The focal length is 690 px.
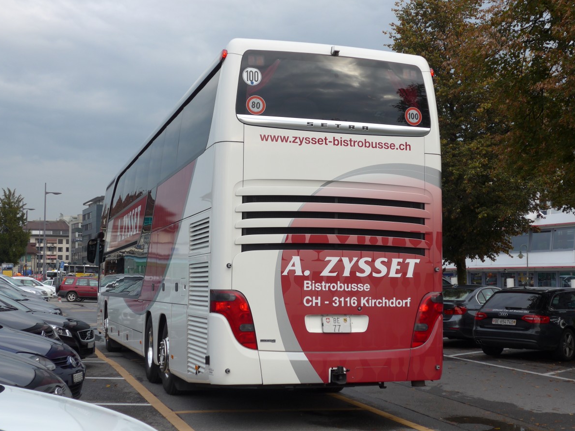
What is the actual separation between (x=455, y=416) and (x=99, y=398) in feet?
14.9

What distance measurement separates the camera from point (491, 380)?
1176cm

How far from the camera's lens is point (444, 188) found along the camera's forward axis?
2632cm

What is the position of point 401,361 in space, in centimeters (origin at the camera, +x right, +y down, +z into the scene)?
(124, 159, 752)

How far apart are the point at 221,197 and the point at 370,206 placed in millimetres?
1643

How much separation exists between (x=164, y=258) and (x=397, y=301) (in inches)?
148

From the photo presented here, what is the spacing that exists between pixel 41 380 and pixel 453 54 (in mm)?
21156

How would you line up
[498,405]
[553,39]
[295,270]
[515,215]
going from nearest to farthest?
[295,270], [498,405], [553,39], [515,215]

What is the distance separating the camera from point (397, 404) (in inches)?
362

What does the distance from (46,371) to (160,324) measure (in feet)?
12.0

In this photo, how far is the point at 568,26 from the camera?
472 inches

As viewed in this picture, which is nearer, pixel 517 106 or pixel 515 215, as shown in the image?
pixel 517 106

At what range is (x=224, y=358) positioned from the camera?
7.05 meters

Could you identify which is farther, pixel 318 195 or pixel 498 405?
pixel 498 405

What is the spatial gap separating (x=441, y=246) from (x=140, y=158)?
707 cm

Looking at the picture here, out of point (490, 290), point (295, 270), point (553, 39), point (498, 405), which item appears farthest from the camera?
point (490, 290)

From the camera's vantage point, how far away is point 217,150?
7.38 metres

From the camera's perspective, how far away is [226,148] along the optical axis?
24.0 ft

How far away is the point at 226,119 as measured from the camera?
7.39m

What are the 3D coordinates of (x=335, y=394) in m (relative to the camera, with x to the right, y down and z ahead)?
(0.68, 2.54, 9.82)

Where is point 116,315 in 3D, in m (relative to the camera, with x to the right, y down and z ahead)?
(-3.65, 2.14, 14.77)

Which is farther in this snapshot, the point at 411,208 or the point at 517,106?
the point at 517,106

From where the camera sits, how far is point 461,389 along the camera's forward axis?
10.6 meters
